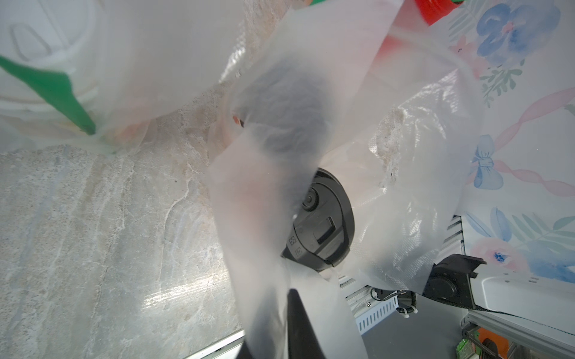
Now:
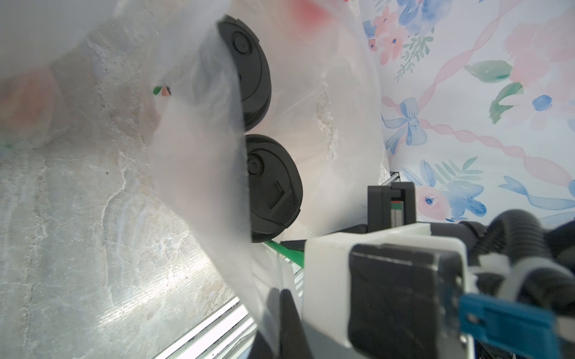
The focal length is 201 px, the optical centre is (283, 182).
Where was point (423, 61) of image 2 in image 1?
[505, 96]
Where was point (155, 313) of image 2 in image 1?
[192, 315]
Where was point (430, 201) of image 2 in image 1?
[502, 258]
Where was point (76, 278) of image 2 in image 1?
[137, 269]
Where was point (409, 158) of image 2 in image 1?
[476, 203]
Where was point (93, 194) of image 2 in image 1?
[162, 198]
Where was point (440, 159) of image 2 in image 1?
[521, 211]
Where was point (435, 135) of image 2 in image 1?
[516, 181]
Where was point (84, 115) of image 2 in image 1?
[167, 131]
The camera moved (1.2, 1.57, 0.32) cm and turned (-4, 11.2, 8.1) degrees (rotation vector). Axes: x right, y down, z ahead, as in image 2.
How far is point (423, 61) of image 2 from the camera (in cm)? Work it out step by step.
Same point in image 1: (505, 96)
Lens distortion: small, but non-square pixels can throw off triangulation
Depth ≈ 58.4 cm
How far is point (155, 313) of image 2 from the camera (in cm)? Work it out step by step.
Same point in image 1: (192, 315)
Lens distortion: small, but non-square pixels can throw off triangulation
Depth ≈ 26.9 cm
